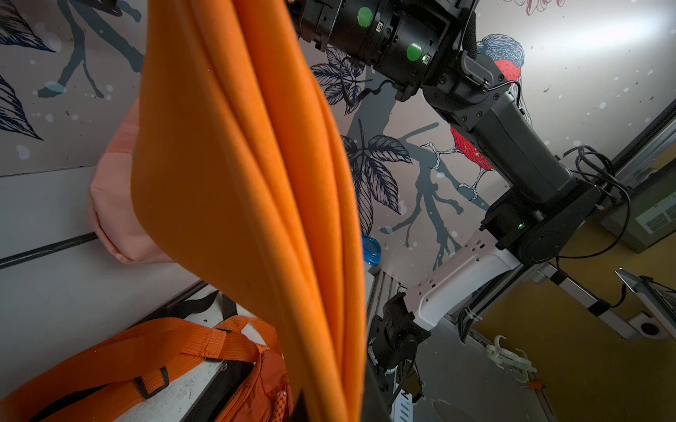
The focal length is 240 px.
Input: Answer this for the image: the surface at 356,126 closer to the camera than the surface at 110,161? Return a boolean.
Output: False
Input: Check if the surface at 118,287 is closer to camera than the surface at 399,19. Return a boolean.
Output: False
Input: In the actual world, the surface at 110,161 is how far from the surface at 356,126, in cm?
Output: 53.8 cm.
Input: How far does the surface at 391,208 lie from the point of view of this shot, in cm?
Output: 72.1 cm.
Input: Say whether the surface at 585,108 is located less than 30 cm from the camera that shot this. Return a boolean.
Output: False
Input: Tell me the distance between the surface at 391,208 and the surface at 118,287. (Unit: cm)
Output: 63.1 cm.
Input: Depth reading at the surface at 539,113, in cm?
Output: 55.0 cm.
